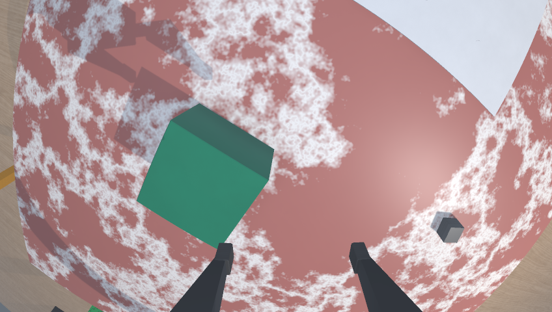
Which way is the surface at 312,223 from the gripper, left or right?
right
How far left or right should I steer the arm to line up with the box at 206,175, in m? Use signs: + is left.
0.078
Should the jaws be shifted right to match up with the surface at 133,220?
no
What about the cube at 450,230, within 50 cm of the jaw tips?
yes
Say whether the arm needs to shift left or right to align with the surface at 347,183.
right
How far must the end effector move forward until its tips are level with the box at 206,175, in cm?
9.3
